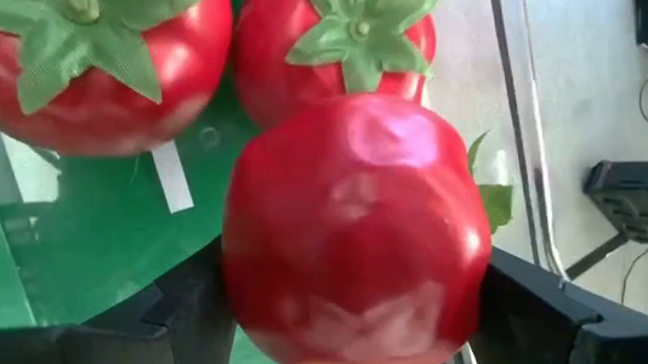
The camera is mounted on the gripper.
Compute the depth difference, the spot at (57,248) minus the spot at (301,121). 5.4 centimeters
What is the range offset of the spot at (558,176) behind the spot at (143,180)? 160.9 centimeters
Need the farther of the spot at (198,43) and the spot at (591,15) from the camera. the spot at (591,15)
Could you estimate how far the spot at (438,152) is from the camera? 8.0 centimeters
